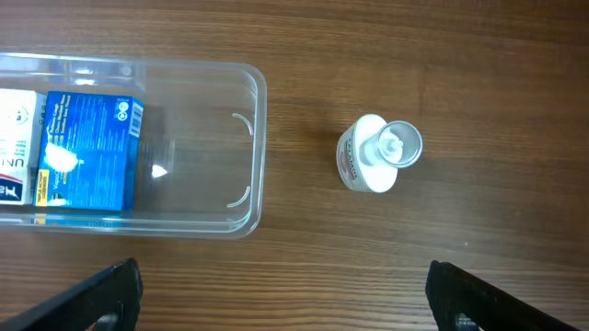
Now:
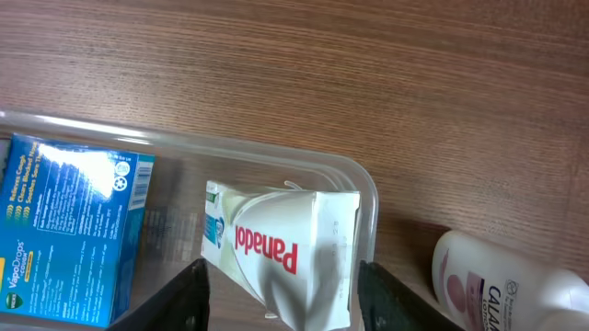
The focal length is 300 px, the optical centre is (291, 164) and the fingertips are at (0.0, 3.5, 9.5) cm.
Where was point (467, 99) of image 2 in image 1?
[348, 49]
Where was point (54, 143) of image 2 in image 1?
[77, 95]
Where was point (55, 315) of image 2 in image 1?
[85, 205]
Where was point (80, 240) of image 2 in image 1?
[98, 154]
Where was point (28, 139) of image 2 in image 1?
[59, 93]
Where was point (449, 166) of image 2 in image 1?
[341, 93]
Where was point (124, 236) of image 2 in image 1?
[127, 150]
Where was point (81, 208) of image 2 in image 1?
[98, 133]
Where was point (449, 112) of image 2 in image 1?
[338, 58]
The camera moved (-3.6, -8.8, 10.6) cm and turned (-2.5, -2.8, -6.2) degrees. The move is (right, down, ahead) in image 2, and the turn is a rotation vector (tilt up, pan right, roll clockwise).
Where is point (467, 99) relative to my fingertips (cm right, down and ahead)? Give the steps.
Match in image 1: (348, 49)
Lens distortion: small
Without the rotation = (348, 49) rotated by (2.5, 2.8, 6.2) degrees = (378, 40)
Disparity in x = 378 - 467 = -89 px
Pixels from centre = 378 - 291 = 87 px
Depth = (focal length · move right - pixels from centre · move ahead) / disparity = (300 · (-3.6) - 87 · 10.6) / (-89) = (-1080 - 922.2) / (-89) = -2002.2 / (-89) = 22.5 cm
Right of the camera = (x - centre x) · depth / focal length = (467 - 291) · 22.5 / 300 = 13.2 cm
Down from the camera = (y - centre y) · depth / focal length = (99 - 164) · 22.5 / 300 = -4.9 cm
From the fingertips = (right, down, depth) - fingertips = (13.2, -4.9, 22.5) - (0.0, 3.5, 9.5) = (13.2, -8.4, 13.0) cm
Would the fingertips close on that exact spot? no
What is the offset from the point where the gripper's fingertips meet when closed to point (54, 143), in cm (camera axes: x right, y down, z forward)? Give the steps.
Match in image 1: (77, 95)
Lens distortion: small
Without the rotation = (77, 95) rotated by (2.5, 2.8, 6.2) degrees = (105, 62)
Disparity in y = 62 - 143 = -81 px
Pixels from centre = 62 - 164 = -102 px
Depth = (focal length · move down - pixels from centre · move ahead) / disparity = (300 · (-8.8) - (-102) · 10.6) / (-81) = (-2640 - (-1081.2)) / (-81) = -1558.8 / (-81) = 19.2 cm
Right of the camera ≈ -15.4 cm
Down from the camera ≈ -1.4 cm
From the fingertips = (right, down, depth) - fingertips = (-15.4, -1.4, 19.2) - (0.0, 3.5, 9.5) = (-15.4, -4.9, 9.7) cm
Would the fingertips close on that exact spot? no
